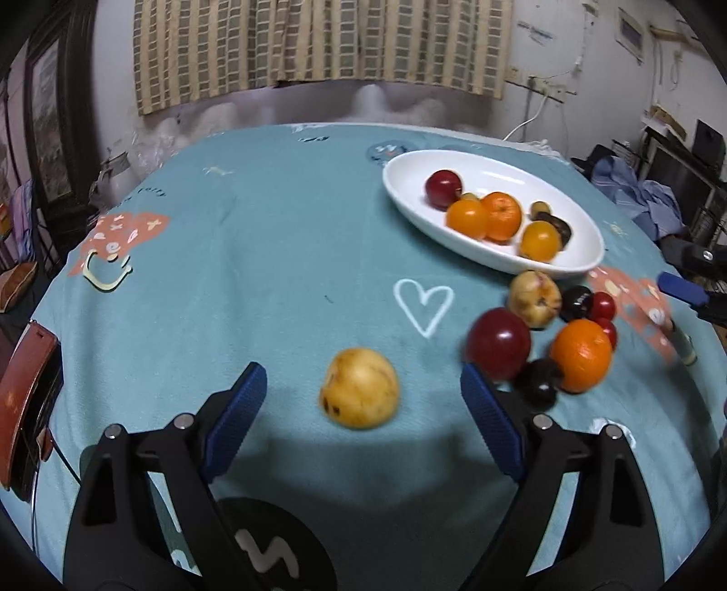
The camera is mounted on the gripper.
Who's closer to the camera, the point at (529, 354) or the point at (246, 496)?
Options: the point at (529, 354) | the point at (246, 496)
the point at (246, 496)
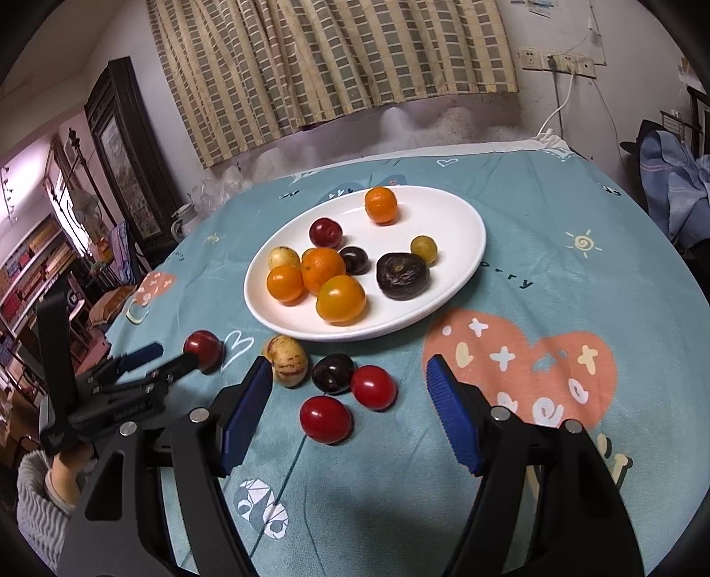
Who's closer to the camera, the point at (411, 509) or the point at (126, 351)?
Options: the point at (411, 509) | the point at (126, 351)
the point at (411, 509)
